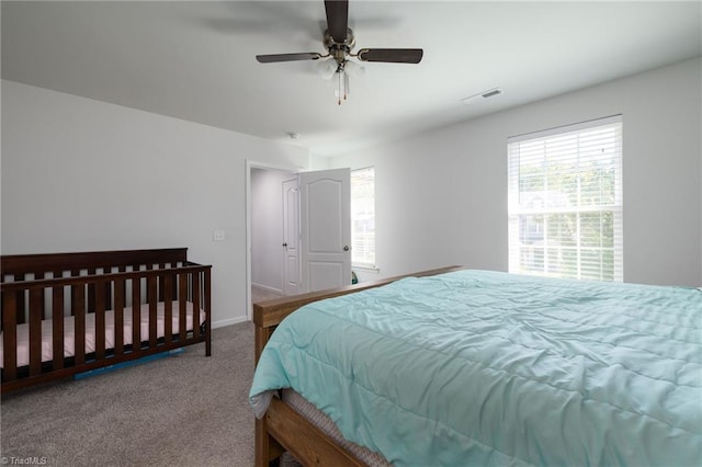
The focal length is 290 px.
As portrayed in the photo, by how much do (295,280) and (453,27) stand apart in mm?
3995

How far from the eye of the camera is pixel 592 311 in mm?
1256

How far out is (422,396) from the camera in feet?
2.60

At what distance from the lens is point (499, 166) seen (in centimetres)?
321

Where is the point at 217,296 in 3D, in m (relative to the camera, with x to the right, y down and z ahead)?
(-1.64, 0.78, 3.57)

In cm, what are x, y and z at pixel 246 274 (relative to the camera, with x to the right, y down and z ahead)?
(-139, 55, 384)

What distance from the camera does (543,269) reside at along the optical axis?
2955 mm

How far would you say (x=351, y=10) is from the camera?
1.68 metres

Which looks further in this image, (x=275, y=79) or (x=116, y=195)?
(x=116, y=195)

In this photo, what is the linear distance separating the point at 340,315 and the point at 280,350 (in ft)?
1.00

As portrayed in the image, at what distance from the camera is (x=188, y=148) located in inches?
133

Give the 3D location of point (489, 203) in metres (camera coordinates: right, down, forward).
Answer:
(1.57, -0.34, 3.28)

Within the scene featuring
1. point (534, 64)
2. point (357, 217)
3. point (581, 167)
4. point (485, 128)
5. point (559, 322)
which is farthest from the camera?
point (357, 217)

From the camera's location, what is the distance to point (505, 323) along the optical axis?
1094 millimetres

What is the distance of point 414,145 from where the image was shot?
4.02 meters

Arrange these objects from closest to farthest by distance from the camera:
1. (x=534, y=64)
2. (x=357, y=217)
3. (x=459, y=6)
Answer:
(x=459, y=6), (x=534, y=64), (x=357, y=217)

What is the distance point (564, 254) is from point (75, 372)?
4171mm

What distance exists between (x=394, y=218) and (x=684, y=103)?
115 inches

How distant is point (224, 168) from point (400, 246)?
2.59 meters

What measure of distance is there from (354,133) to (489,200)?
1.91 metres

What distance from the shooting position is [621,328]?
1.04m

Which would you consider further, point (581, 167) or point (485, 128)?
point (485, 128)
